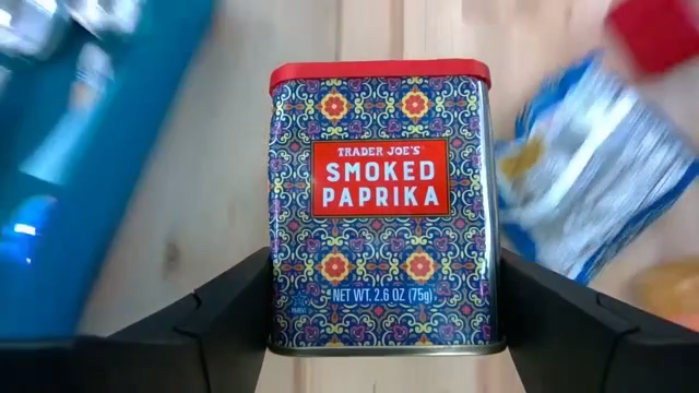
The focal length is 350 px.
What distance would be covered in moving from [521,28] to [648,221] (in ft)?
0.515

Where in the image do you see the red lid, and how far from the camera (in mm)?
(380, 72), 94 mm

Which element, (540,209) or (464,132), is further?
(540,209)

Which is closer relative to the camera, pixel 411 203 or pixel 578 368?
pixel 578 368

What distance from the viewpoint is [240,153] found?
204 millimetres

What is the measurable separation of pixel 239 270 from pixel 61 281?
0.371 feet

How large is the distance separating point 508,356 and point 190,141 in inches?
8.71

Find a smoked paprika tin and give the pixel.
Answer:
[380, 197]

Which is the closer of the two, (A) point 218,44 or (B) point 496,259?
(B) point 496,259

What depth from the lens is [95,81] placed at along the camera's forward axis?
0.617 feet

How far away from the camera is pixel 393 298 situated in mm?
87

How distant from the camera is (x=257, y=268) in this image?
8.9cm

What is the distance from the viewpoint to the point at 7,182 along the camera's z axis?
0.580ft

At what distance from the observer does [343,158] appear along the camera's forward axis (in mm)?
93

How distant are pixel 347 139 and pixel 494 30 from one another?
0.220m

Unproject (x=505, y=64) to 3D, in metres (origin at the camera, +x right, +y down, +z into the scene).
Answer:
(0.108, -0.096, 0.250)

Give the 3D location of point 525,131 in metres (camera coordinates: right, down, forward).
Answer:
(0.101, -0.040, 0.206)

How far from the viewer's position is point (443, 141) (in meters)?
0.092

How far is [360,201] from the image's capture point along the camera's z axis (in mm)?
91
